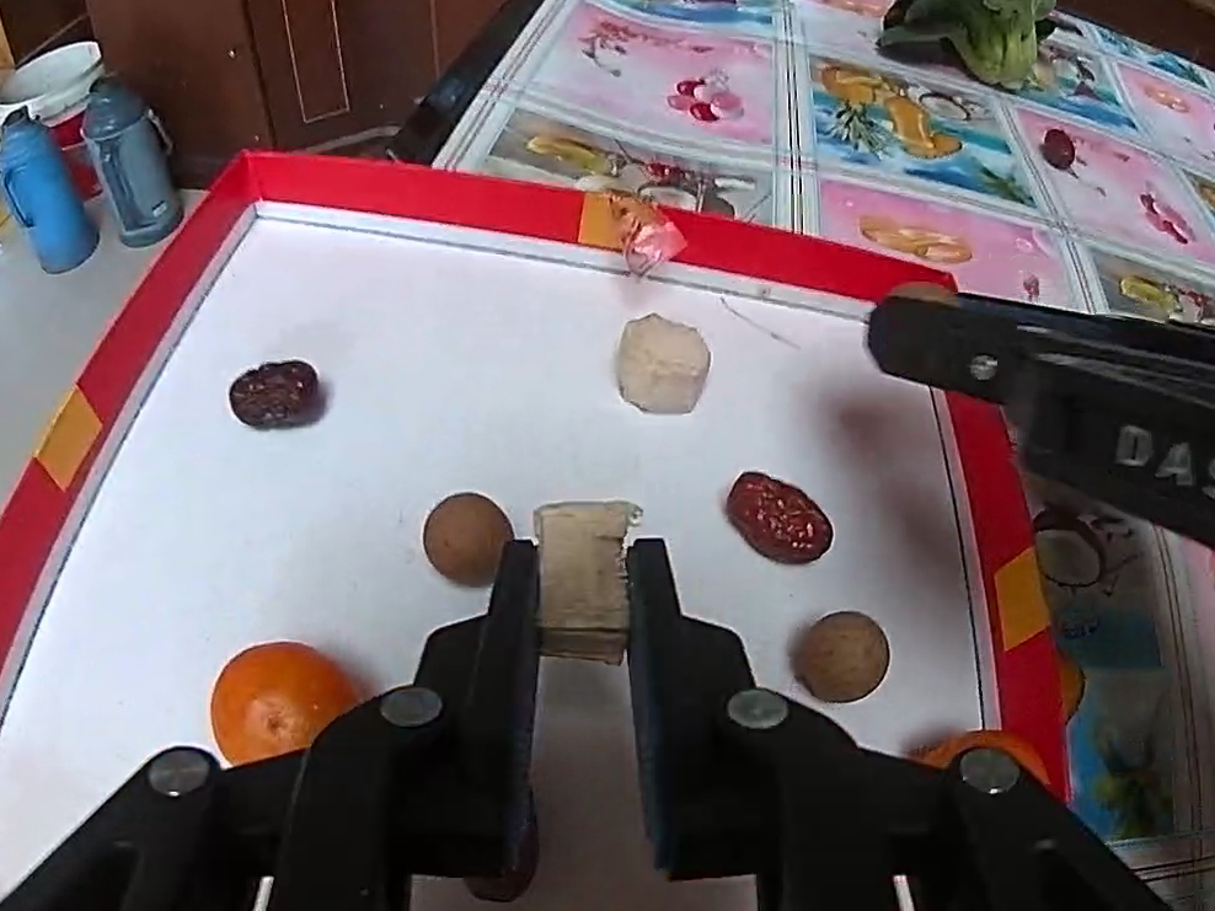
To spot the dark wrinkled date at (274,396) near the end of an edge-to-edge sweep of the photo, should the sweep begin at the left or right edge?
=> right
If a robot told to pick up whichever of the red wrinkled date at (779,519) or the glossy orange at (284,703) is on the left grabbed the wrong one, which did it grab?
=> the red wrinkled date
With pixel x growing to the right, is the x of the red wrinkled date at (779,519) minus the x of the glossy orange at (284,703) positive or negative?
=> positive
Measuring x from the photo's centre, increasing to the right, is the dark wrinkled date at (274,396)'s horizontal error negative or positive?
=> negative
